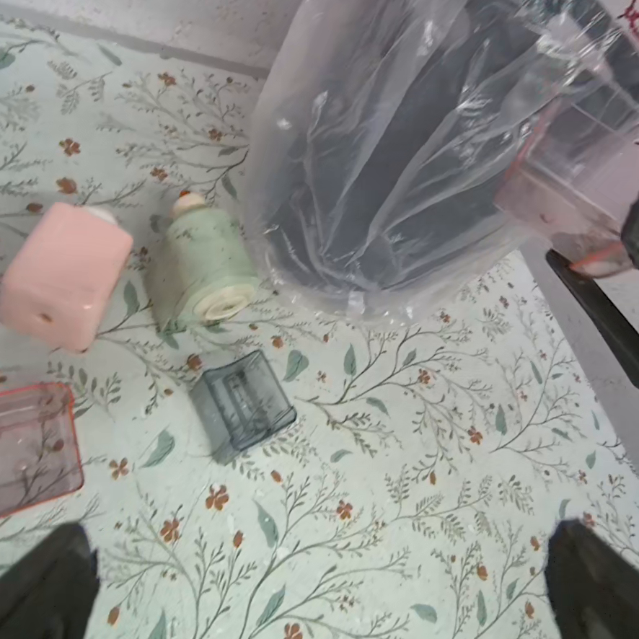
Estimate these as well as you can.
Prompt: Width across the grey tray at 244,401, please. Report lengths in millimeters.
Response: 69

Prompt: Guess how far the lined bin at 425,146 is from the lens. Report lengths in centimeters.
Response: 30.4

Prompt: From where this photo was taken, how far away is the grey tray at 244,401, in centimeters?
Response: 37.2

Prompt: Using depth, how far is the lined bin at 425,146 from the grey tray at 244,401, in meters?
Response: 0.220

